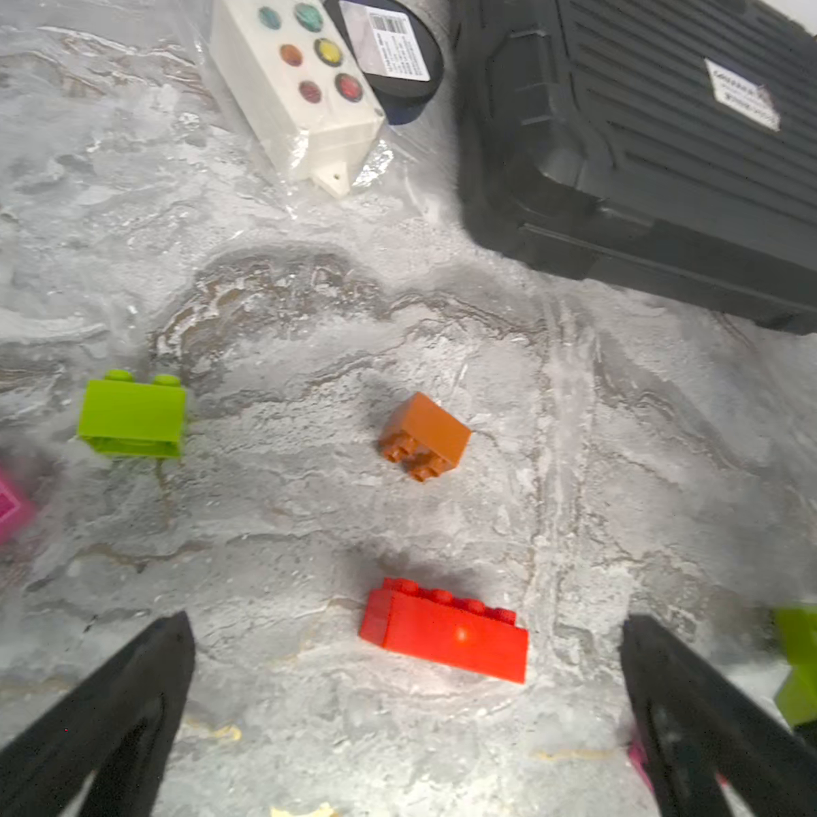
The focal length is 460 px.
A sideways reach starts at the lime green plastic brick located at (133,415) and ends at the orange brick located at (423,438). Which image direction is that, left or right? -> right
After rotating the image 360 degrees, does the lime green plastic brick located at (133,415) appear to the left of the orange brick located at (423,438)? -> yes
